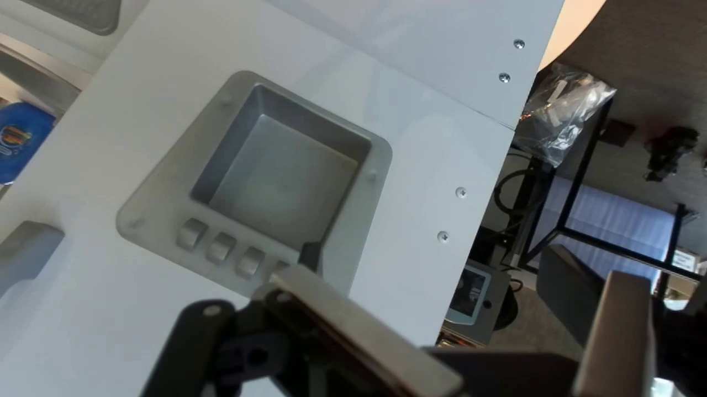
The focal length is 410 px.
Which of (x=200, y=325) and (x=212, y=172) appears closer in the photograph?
(x=200, y=325)

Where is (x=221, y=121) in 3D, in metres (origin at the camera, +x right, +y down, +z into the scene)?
(-0.083, -0.050, 0.253)

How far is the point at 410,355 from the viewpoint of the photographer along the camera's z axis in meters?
0.082

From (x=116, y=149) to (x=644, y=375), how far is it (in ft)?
0.850

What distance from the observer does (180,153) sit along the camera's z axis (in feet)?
0.795

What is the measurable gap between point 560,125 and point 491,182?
1.888 metres

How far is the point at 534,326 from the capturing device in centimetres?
227.5

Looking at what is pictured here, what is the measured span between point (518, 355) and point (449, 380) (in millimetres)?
30

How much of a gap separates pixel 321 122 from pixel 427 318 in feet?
0.476

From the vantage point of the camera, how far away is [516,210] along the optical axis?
6.154ft

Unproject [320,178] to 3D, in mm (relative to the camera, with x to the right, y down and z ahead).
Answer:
(-24, -16, 284)

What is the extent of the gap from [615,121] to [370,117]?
2285 mm

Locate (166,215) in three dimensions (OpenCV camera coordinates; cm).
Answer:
(-10.7, 0.8, 23.0)

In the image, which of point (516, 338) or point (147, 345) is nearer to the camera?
point (147, 345)

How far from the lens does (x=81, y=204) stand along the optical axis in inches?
8.90

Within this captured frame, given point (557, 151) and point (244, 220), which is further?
point (557, 151)

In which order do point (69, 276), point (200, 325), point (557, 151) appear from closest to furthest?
point (200, 325) < point (69, 276) < point (557, 151)

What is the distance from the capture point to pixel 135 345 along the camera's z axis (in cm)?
21.6

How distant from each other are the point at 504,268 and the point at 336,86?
1.725 metres

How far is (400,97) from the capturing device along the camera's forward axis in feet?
0.942

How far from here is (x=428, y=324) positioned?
0.251 meters

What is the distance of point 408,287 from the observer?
0.255m

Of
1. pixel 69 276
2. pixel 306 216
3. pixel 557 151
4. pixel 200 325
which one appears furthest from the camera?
pixel 557 151
